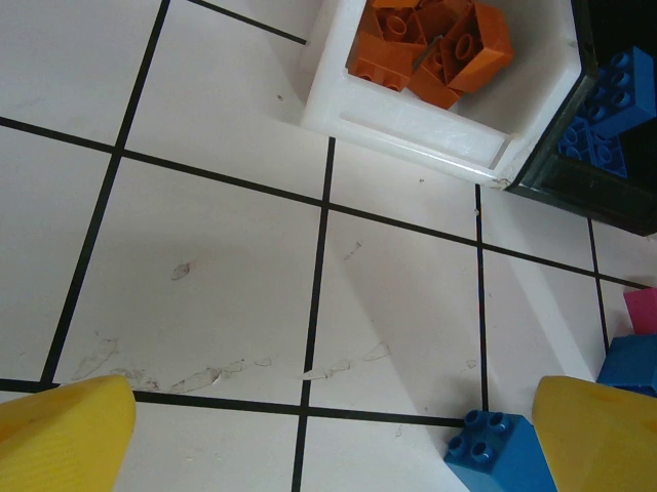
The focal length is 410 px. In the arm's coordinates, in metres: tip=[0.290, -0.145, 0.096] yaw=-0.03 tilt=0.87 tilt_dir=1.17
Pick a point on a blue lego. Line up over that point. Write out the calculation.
Blue lego: at (498, 451)
Spot straight below the gripper: (247, 392)
Offset right in the picture ~ 0.103 m
Offset up in the picture ~ -0.024 m
Picture right, in the arm's axes = (cos(yaw), sin(yaw)) = (cos(-0.03), sin(-0.03)) = (1.000, -0.030)
Picture up, in the arm's axes = (-sin(yaw), cos(yaw)) = (0.030, 1.000)
Move = offset right * picture right + offset up * picture up = 0.103 * (1.000, -0.030) + (-0.024) * (0.030, 1.000) = (0.102, -0.027) m
Target = tip + move = (0.290, -0.145) + (0.102, -0.027) = (0.392, -0.172) m
Length of the move = sqrt(0.102**2 + (-0.027)**2) = 0.106 m
Lined up already (within 0.02 m)? 0.106 >= 0.02, so no
